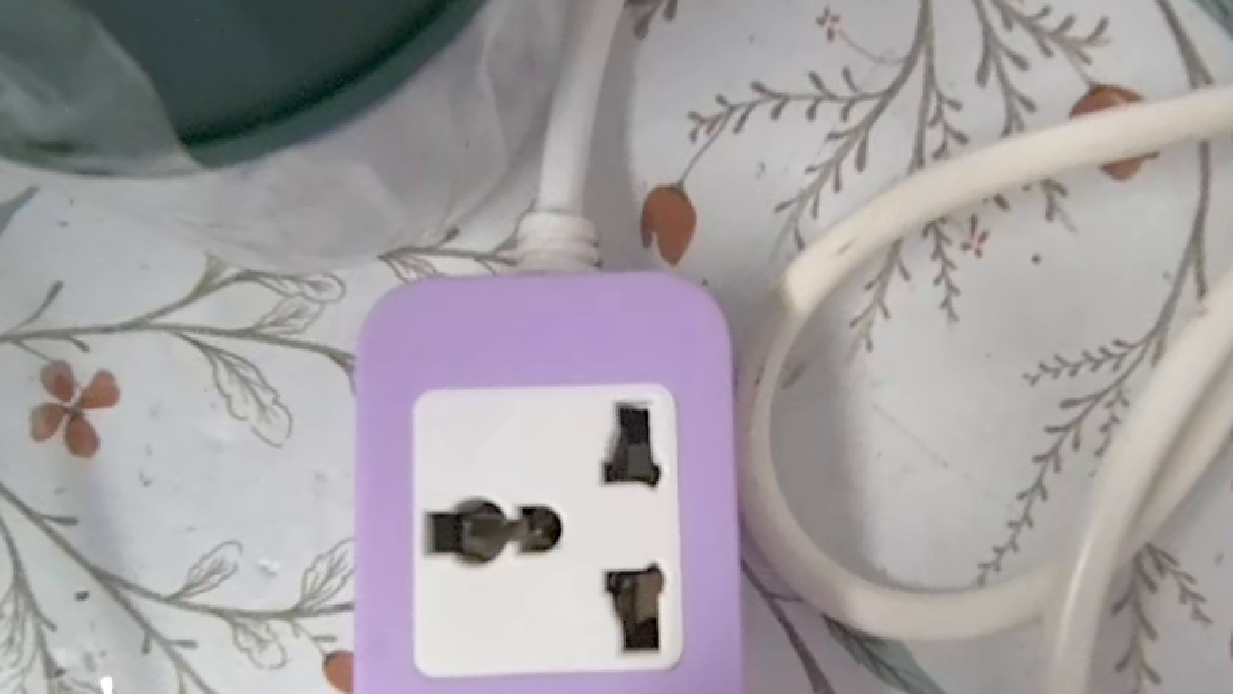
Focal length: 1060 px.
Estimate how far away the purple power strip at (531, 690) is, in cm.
13.1
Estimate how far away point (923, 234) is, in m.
0.171
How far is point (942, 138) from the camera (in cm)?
17.3
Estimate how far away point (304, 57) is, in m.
0.101
